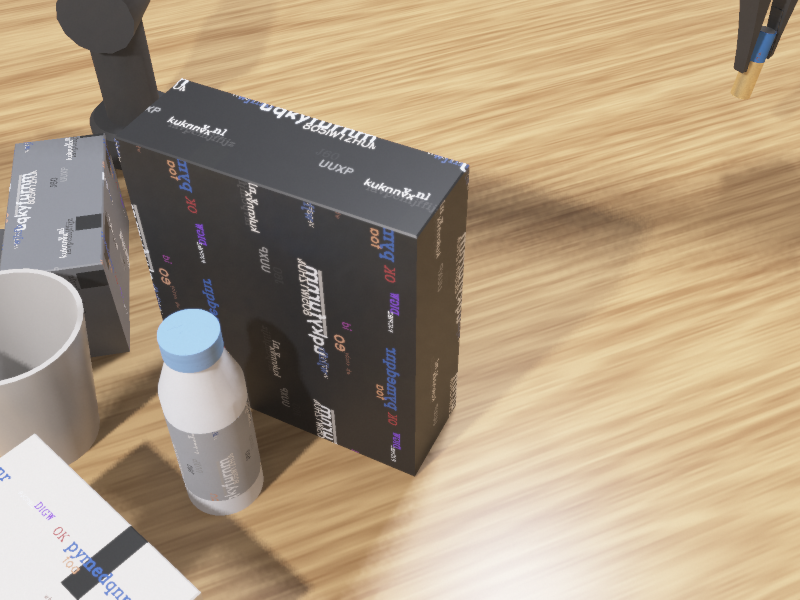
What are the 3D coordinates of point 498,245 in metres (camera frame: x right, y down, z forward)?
(0.071, -0.039, 0.693)

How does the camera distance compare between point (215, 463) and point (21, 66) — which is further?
point (21, 66)

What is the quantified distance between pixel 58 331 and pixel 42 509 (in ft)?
0.46

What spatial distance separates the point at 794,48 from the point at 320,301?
59.5 centimetres

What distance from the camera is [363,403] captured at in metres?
0.53

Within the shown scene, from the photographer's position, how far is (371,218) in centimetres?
43.2

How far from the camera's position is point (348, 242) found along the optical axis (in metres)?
0.45

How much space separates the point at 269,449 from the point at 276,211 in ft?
0.58

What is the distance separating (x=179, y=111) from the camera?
0.49 meters

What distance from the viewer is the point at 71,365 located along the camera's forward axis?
51.3cm

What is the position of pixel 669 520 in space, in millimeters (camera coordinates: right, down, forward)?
(150, 122, 538)

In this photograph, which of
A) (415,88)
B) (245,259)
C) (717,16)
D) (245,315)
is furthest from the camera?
(717,16)

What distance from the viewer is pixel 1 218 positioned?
0.72 metres

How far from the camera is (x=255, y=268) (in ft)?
1.62

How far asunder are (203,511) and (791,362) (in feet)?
1.23

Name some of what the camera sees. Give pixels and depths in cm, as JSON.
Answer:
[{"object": "battery", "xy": [754, 65], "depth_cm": 67.8}, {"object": "bottle", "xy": [208, 414], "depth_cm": 47.7}]

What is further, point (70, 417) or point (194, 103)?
point (70, 417)

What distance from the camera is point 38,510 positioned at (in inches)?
17.86
